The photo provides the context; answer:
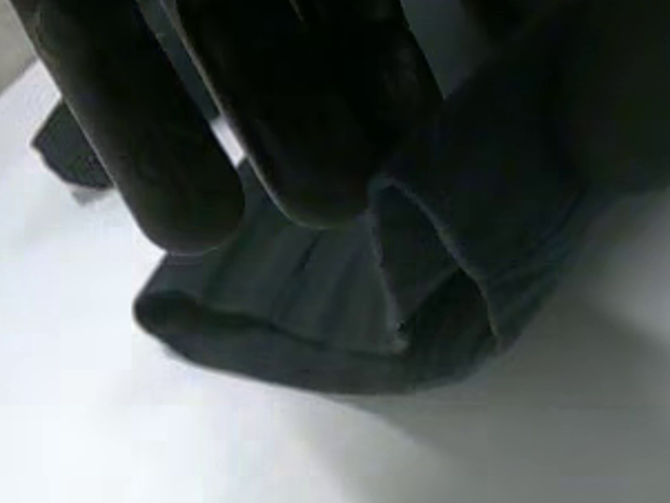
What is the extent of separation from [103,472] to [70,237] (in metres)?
0.180

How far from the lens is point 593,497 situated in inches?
8.30

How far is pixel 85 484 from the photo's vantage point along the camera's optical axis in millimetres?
333

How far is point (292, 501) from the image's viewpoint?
267mm

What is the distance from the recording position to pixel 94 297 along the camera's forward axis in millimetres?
423

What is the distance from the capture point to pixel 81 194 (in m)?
0.507

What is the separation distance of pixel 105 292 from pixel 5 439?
7.7cm

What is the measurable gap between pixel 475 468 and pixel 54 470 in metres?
0.189

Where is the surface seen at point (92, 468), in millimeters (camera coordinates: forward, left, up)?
(338, 90, -81)

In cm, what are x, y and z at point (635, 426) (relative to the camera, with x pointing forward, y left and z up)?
(21.5, -7.6, -4.4)

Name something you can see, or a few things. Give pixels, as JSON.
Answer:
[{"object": "hem", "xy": [350, 317]}]

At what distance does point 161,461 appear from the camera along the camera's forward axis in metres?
0.316

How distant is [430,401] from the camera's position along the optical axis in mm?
255

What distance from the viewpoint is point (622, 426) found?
0.217 metres

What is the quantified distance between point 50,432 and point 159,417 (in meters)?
0.064
